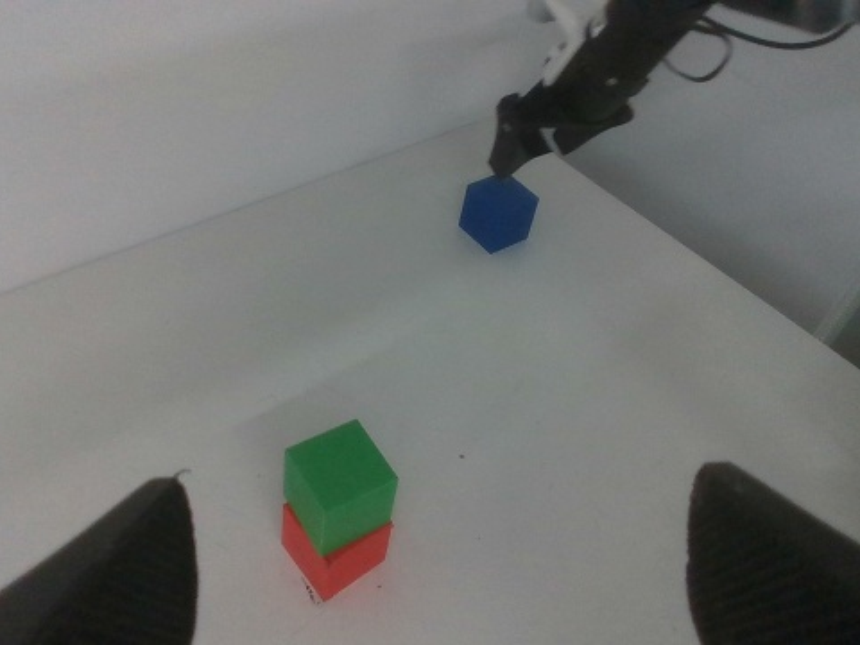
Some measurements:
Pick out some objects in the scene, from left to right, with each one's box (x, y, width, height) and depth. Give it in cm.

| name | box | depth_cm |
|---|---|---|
| red cube | [281, 503, 111, 97] | 50.4 |
| green cube | [285, 421, 113, 134] | 46.3 |

